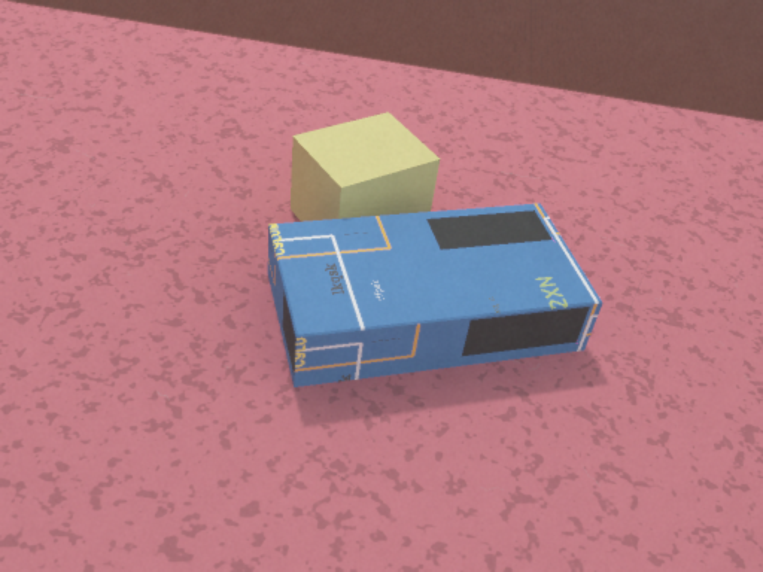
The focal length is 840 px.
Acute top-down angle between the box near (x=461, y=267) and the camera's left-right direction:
14°
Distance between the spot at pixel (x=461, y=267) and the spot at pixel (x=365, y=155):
80 millimetres
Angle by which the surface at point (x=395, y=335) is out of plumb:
0°
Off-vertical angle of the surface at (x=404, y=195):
0°
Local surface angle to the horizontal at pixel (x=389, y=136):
0°
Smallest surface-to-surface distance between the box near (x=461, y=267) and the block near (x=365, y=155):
6 millimetres
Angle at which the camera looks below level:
42°
